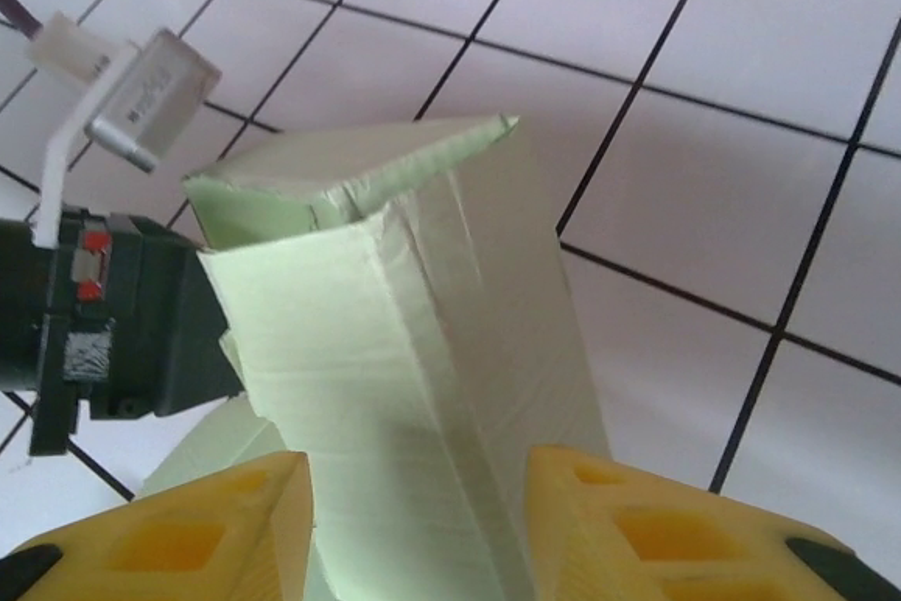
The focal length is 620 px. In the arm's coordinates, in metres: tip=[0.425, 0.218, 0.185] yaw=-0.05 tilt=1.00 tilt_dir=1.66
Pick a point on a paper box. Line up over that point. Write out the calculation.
Paper box: at (383, 263)
Spot straight below the gripper: (510, 558)
Gap right in the image ≈ -0.001 m
Gap up in the image ≈ 0.030 m
Image right, in the arm's axes = (cos(yaw), sin(yaw)) = (cos(-0.05), sin(-0.05)) = (0.999, -0.050)
Image up, in the arm's axes = (-sin(yaw), cos(yaw)) = (0.050, 0.999)
Move = gap right × image right + gap up × image up = -0.001 × (0.999, -0.050) + 0.030 × (0.050, 0.999) = (0.001, 0.030) m
Goal = tip + move = (0.425, 0.218) + (0.001, 0.030) = (0.426, 0.248) m
Length of the move = √(0.001² + 0.030²) = 0.030 m
Already lined up (within 0.02 m)? 0.030 ≥ 0.02, so no
